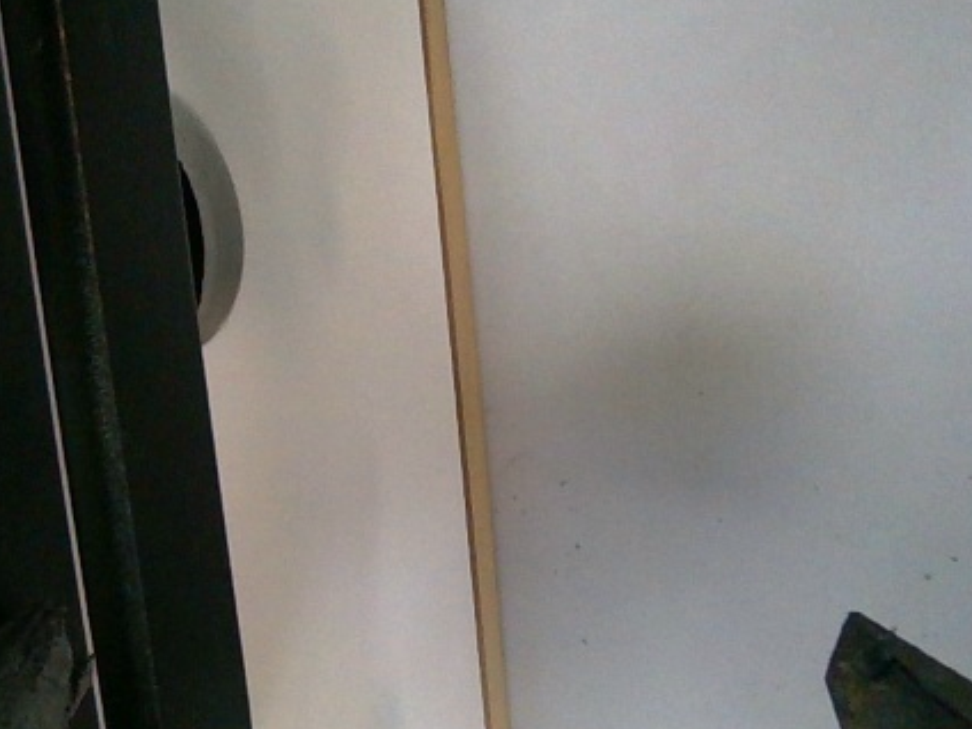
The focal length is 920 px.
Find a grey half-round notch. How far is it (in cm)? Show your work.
Pixel: (209, 214)
Edges: (201, 117), (226, 321)
Apparent size = sqrt((226 - 201)**2 + (321 - 117)**2) = 206 px
Physical size ~ 3.0 cm
Distance from the camera = focal length * physical size / apparent size = 920 * 3.0 / 206 = 13.4 cm
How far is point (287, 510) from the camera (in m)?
0.153
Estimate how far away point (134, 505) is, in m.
0.076
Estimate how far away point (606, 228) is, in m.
0.211
